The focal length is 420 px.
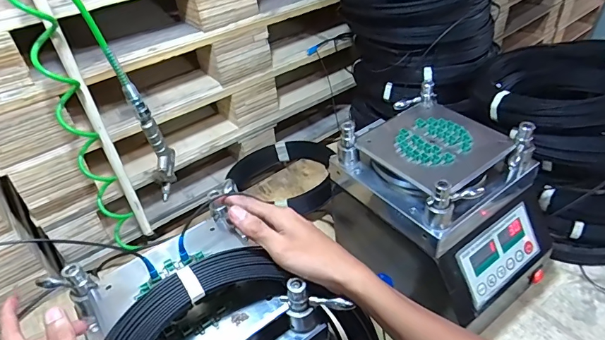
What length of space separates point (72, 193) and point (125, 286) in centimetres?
44.9

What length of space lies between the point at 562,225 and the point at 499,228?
0.721 feet

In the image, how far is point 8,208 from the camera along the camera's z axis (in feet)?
2.953

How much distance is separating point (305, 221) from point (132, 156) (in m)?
0.631

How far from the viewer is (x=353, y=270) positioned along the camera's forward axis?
15.80 inches

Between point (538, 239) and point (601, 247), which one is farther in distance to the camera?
point (601, 247)

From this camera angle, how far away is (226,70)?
0.917 meters

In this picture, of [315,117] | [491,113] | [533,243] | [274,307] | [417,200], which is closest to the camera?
[274,307]

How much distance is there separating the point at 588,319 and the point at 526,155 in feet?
0.997

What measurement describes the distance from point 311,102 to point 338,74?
0.410ft

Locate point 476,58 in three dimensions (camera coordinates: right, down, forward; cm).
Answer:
(37.6, -24.1, 89.6)

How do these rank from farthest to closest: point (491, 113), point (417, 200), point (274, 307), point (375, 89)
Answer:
point (375, 89), point (491, 113), point (417, 200), point (274, 307)

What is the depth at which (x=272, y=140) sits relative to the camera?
1.074 meters

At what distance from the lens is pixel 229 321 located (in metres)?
0.419

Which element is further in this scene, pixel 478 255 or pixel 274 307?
pixel 478 255

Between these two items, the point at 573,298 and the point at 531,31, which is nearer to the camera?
the point at 573,298

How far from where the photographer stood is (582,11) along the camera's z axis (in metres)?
1.869

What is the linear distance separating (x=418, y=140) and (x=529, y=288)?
0.358 metres

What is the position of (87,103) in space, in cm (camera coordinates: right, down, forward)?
(-36.7, -11.4, 72.2)

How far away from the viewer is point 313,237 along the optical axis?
1.376ft

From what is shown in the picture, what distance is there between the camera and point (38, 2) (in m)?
0.627

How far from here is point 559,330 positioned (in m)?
0.655

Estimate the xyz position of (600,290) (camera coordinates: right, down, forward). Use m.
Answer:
(0.503, 0.204, 0.695)
